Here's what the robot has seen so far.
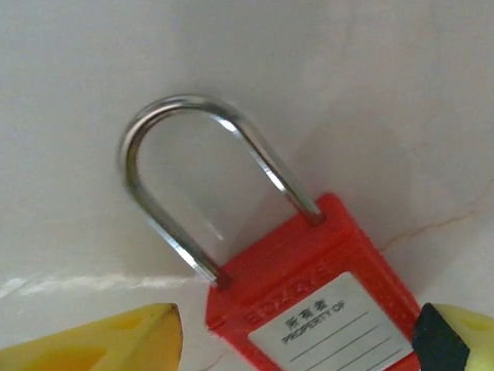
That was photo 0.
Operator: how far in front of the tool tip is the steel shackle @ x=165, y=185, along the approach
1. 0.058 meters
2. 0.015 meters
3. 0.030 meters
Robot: 2
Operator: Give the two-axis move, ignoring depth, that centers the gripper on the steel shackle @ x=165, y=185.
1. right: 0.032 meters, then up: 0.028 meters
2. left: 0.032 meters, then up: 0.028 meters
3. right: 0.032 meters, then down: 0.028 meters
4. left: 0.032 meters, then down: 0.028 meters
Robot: 2
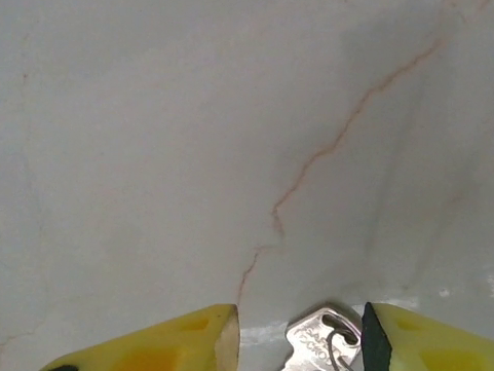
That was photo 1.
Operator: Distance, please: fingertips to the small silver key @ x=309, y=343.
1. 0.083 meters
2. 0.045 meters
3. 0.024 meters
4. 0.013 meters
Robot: 2
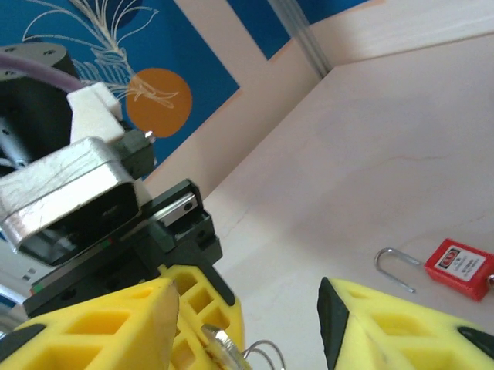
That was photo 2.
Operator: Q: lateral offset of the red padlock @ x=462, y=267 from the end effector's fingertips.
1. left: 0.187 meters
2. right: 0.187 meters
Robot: 2
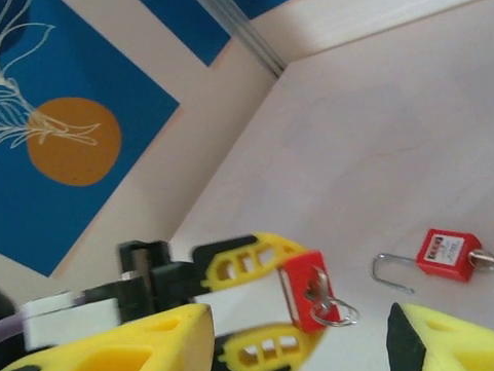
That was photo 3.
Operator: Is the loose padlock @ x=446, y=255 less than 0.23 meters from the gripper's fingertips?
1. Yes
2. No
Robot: 2
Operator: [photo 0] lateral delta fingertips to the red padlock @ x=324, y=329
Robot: right: 0.005 meters
